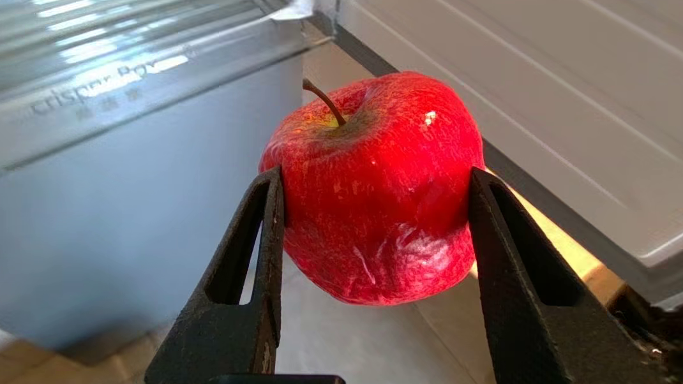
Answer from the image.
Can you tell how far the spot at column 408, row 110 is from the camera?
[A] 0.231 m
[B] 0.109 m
[B] 0.109 m
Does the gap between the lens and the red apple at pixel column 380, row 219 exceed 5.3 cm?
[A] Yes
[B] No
[A] Yes
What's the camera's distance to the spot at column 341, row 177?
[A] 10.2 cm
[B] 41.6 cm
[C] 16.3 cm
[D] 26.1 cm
[A] 10.2 cm
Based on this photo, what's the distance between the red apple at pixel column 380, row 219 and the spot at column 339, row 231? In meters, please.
0.011 m
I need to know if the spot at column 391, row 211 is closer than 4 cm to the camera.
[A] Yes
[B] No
[B] No
